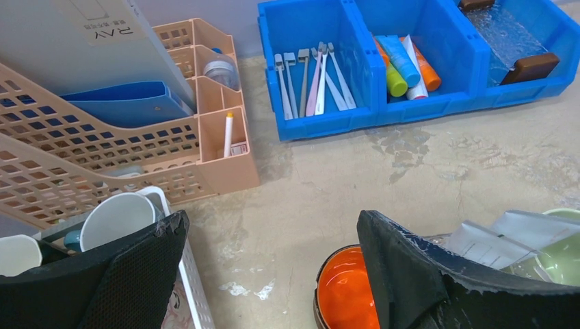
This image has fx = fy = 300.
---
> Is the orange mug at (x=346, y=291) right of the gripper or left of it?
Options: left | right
right
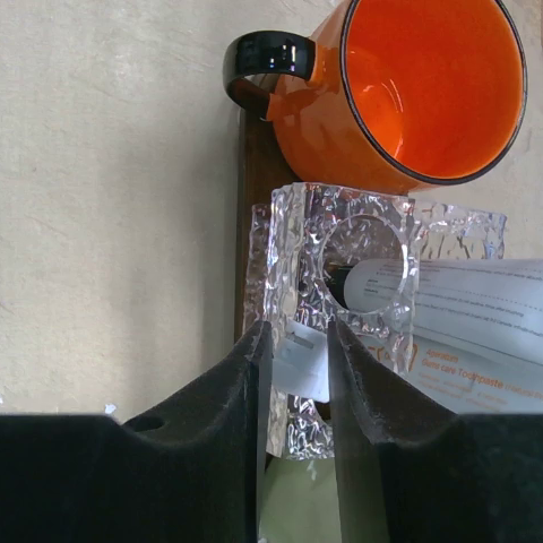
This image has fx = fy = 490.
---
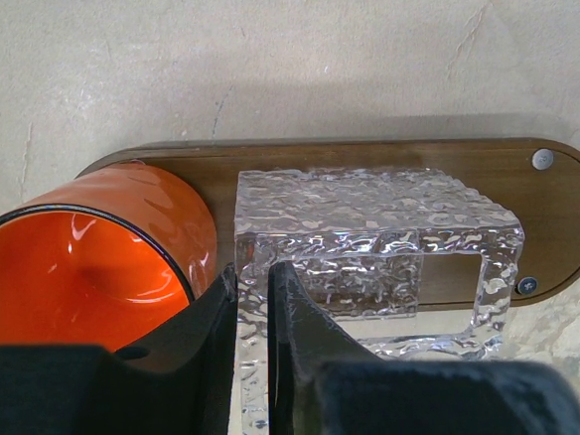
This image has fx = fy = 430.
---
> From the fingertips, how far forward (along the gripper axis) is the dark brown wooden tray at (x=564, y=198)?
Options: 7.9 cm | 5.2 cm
7.9 cm
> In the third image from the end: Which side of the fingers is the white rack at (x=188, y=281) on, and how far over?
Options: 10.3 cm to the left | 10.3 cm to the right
10.3 cm to the left
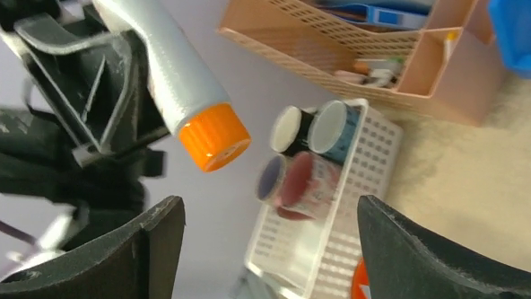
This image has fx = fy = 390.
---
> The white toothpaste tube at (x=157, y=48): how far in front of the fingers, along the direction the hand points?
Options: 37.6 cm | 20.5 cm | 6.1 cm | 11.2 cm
6.1 cm
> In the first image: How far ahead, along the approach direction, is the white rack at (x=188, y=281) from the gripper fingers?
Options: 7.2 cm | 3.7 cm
3.7 cm
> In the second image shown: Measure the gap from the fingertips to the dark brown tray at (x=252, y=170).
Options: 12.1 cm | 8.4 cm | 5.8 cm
12.1 cm
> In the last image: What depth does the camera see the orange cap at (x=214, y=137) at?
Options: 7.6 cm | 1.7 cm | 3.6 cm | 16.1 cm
16.1 cm
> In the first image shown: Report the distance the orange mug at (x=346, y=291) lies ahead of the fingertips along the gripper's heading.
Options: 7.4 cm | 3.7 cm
3.7 cm
